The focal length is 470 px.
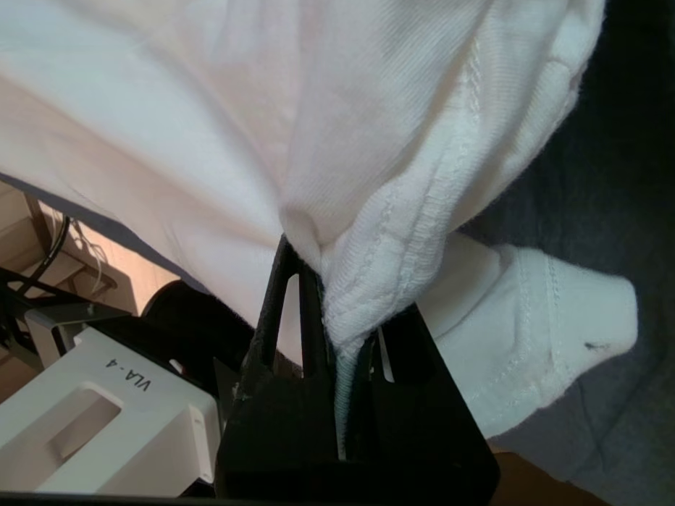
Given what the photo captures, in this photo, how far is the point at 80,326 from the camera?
0.52 meters

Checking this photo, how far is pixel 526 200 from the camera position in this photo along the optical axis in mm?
178

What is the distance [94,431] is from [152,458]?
4.15 inches

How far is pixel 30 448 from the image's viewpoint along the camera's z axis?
40.7cm

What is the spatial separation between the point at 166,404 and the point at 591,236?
1.307 ft

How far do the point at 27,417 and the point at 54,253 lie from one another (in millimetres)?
1312

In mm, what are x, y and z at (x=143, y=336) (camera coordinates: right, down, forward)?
(-219, 94, 505)

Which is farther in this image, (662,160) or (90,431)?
(90,431)

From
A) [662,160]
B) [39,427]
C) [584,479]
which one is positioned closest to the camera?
[662,160]

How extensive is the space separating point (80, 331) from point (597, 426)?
511 millimetres

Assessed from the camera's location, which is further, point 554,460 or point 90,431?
point 90,431

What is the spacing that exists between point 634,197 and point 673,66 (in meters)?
0.04

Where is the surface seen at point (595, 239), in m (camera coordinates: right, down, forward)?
(0.090, -0.005, 0.173)

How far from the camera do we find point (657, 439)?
216 mm

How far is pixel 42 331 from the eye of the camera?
0.52 metres

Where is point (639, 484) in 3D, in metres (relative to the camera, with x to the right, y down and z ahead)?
(0.144, 0.111, 0.237)

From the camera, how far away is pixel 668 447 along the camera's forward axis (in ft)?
0.71

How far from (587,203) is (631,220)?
0.046ft

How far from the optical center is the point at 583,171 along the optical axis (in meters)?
0.16

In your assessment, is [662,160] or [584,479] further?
[584,479]

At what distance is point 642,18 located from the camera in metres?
0.13

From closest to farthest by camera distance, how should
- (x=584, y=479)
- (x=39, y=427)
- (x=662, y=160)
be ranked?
(x=662, y=160) → (x=584, y=479) → (x=39, y=427)

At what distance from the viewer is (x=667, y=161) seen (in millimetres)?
146
